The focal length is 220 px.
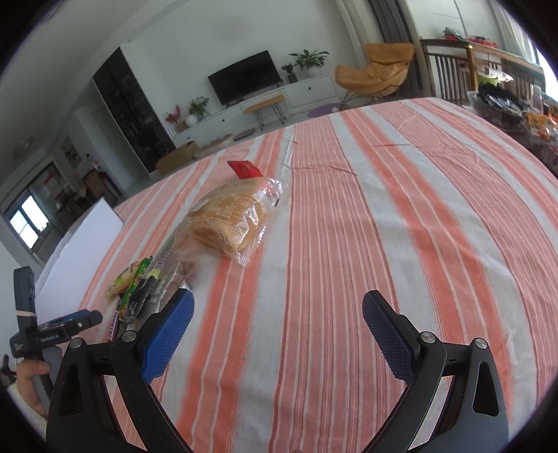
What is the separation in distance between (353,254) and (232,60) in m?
3.005

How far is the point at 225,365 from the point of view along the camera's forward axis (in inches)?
5.52

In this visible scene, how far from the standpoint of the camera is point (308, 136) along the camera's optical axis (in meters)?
0.390

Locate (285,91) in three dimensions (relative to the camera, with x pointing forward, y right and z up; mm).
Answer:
(2226, 112, 1696)

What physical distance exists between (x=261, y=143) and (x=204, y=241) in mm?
316

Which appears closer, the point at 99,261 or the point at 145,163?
the point at 99,261

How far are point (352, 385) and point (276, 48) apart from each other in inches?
117.82

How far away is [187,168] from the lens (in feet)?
1.850

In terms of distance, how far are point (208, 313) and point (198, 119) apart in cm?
318.3

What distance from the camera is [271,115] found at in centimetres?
242.2

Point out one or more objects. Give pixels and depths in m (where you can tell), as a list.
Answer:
- red packet (247, 169): 0.301 m
- bagged bread (228, 221): 0.182 m
- cluttered side table (506, 112)

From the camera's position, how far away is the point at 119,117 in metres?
2.481

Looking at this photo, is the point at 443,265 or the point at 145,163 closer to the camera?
the point at 443,265

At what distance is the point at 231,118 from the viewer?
2523 millimetres

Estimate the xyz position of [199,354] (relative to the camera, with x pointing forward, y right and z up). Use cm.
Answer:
(15.4, -6.5, -10.6)

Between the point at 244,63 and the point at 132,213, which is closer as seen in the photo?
the point at 132,213

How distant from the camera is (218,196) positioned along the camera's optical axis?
221 mm

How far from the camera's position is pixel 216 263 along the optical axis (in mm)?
227
